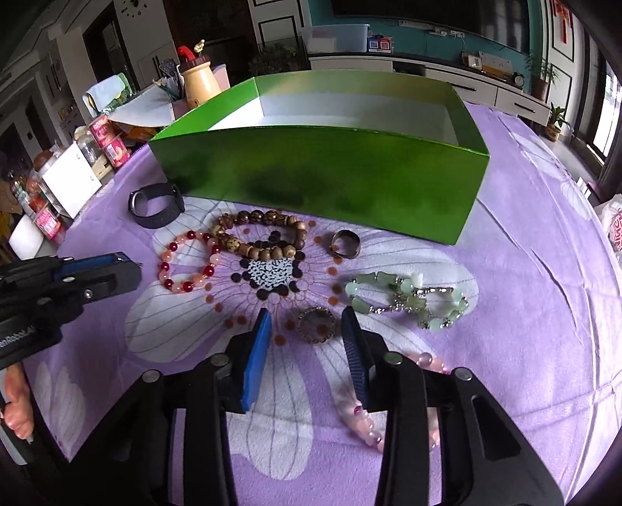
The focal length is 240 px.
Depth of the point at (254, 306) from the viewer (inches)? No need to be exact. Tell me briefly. The depth is 6 inches.
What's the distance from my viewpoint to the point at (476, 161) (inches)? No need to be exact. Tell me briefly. That's 4 inches.
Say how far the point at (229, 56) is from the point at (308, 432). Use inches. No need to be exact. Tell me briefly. Roughly 148 inches in a straight line.
